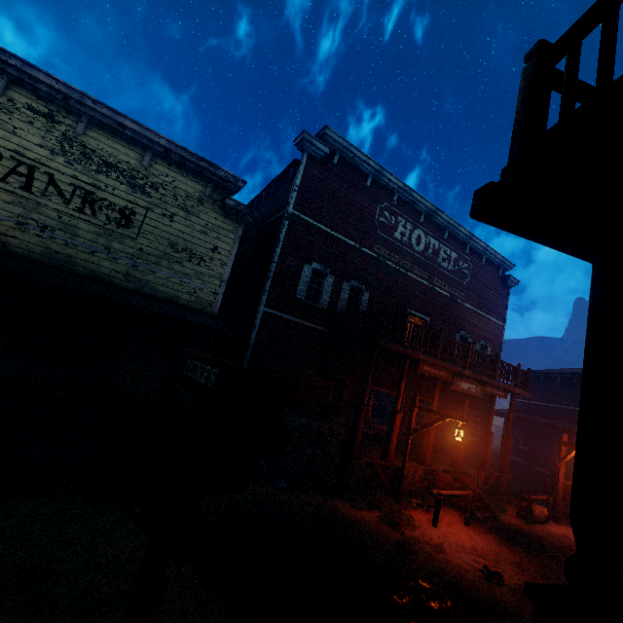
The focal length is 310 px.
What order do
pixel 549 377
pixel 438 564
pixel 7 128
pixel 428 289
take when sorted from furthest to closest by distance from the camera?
pixel 549 377 > pixel 428 289 > pixel 7 128 > pixel 438 564

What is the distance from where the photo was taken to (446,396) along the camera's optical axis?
16.6 metres

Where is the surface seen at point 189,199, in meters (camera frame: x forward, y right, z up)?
(10.05, -3.94, 3.63)

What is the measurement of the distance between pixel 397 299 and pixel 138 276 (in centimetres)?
1087

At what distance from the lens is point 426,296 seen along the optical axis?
52.5ft

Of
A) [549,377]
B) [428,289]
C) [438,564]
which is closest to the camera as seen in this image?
[438,564]

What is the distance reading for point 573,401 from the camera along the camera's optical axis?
63.4ft

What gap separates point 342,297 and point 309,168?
17.6 ft

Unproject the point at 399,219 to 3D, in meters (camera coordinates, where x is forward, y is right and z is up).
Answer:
(15.16, 4.29, 4.48)

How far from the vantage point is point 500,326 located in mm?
19531

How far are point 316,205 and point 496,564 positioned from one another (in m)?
12.4

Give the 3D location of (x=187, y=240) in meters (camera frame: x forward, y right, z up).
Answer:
(10.00, -3.98, 2.27)

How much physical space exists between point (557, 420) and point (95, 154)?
26.3 m

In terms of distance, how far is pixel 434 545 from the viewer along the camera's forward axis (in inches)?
298

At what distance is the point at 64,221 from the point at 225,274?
176 inches

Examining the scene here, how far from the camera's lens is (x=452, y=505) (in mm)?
10805

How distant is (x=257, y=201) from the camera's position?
16.2m

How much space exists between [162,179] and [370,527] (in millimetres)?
11364

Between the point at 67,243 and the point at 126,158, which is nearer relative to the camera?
the point at 67,243

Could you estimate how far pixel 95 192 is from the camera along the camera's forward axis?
877 centimetres

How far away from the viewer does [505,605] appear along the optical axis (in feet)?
19.2

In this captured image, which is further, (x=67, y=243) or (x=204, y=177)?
(x=204, y=177)

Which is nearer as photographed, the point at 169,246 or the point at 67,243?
the point at 67,243
